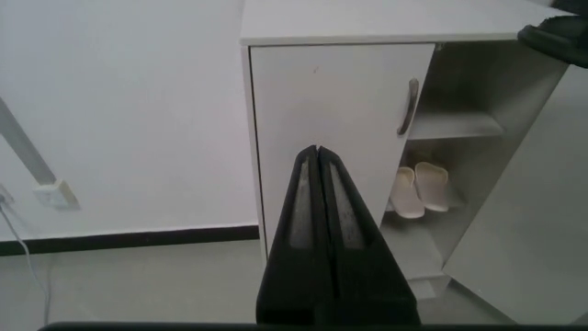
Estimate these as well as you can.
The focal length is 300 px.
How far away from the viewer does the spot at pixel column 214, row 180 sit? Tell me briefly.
Looks like 95.4 centimetres.

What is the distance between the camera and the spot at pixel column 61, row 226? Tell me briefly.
I'd estimate 102.2 centimetres.

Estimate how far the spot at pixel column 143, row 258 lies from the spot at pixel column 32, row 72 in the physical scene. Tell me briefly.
Straight line: 67.1 centimetres.

